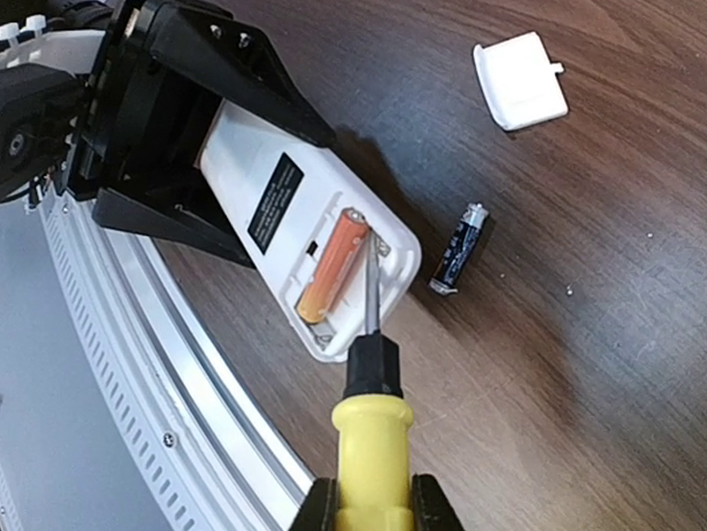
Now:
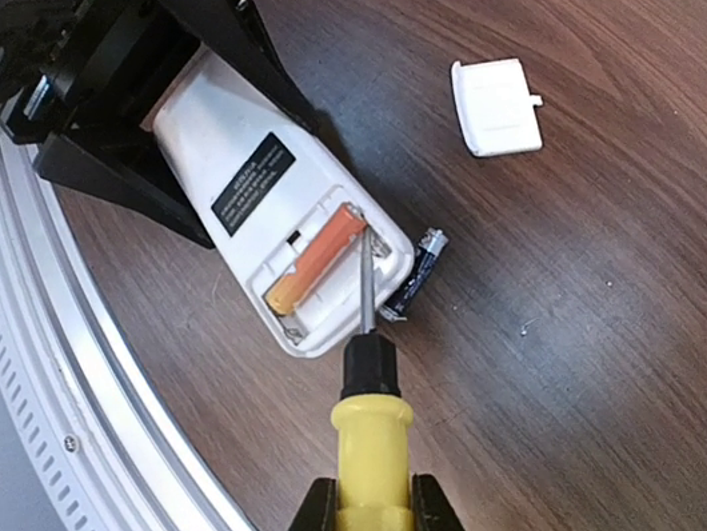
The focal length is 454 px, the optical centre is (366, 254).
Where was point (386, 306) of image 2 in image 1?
[434, 281]
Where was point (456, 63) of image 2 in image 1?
[477, 46]
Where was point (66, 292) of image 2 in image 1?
[158, 306]
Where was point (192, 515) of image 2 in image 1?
[279, 495]
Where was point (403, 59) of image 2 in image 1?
[430, 52]
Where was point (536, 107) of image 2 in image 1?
[558, 74]
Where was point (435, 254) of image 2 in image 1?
[477, 226]
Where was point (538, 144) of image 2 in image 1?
[564, 110]
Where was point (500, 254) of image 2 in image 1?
[540, 219]
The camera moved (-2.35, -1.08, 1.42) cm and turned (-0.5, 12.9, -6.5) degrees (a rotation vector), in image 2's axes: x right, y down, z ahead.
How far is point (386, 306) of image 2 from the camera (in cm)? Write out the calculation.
Same point in image 1: (434, 281)
Lens distortion: small
With the camera's turn undone = (434, 281) rotated by (0.5, -12.9, 6.5) degrees = (328, 279)
Parallax in x = 328 - 386 = -58 px
Pixels from centre = 328 - 366 = -38 px
Depth = (focal length * move right - pixels from centre * move ahead) / parallax = (454 * (-2.35) - (-38) * 1.42) / (-58) = (-1066.9 - (-53.96)) / (-58) = -1012.94 / (-58) = 17.5 cm
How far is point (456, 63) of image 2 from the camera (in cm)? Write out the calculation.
Same point in image 1: (477, 46)
Lens distortion: too large to triangulate
Estimated depth ~ 20.2 cm
